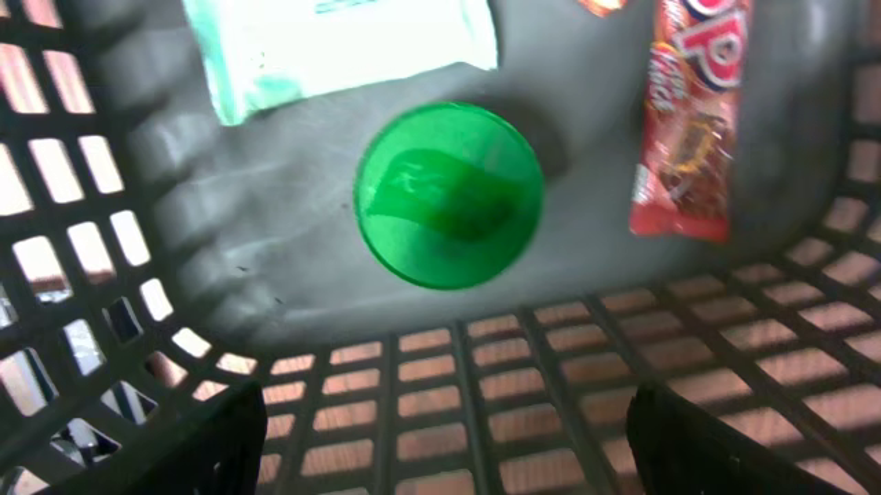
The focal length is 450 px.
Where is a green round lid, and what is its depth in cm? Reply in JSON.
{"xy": [450, 180], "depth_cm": 15.3}
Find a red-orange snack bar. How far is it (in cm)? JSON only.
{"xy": [698, 47], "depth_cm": 21.1}
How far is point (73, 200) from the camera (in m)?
0.182
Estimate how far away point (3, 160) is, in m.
0.160
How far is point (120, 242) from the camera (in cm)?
20.4
